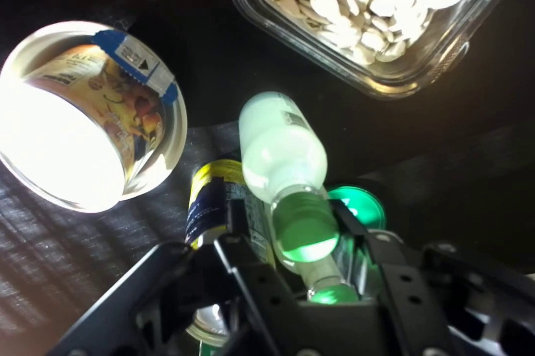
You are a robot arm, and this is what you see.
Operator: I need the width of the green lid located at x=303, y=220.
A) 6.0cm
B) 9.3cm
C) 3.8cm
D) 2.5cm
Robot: D)
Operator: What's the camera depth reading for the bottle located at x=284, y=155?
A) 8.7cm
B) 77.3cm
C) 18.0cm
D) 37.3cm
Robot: C)
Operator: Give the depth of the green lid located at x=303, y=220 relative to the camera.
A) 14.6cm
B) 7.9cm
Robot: A)
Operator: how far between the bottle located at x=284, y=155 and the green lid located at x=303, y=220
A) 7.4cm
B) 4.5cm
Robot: B)
